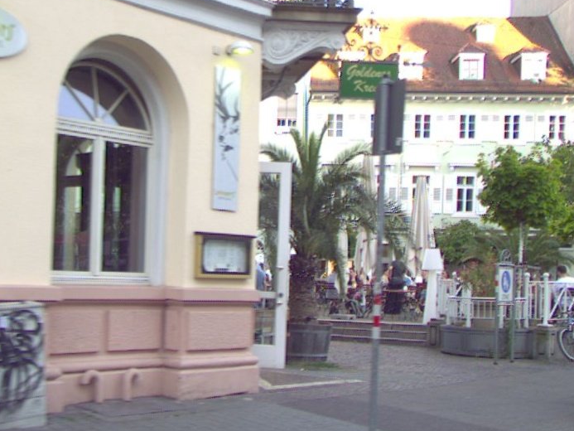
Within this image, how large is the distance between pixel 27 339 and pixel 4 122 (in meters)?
1.98

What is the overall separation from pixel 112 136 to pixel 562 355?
10.7m

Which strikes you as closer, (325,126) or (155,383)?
(155,383)

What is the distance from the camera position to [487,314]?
55.0ft

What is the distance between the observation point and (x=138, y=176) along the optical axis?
9748mm

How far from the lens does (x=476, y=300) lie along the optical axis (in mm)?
16520

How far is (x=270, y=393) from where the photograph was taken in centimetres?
966

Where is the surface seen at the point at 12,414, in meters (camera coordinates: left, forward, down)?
(2.43, 6.92, 1.69)

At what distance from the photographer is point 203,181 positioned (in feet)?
31.0

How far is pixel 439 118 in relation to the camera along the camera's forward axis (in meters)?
47.6

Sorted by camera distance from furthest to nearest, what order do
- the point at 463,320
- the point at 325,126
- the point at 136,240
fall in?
the point at 463,320 > the point at 325,126 > the point at 136,240

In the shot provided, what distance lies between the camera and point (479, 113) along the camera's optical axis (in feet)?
157

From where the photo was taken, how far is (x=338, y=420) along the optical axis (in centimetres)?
842

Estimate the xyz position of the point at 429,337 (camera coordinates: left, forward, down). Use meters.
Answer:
(-2.89, 17.75, 2.48)

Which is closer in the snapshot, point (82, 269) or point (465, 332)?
point (82, 269)

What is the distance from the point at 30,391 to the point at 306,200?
776 centimetres

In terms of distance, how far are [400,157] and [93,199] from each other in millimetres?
37794

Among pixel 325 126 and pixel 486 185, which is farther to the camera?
pixel 486 185

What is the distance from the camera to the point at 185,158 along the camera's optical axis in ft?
30.6

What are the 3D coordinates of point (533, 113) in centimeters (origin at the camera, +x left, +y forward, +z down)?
(-1289, 4801, -515)

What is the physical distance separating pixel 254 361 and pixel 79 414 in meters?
3.61

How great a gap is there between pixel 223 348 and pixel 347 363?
533cm

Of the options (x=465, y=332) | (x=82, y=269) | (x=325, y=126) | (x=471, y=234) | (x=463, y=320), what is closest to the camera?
(x=82, y=269)
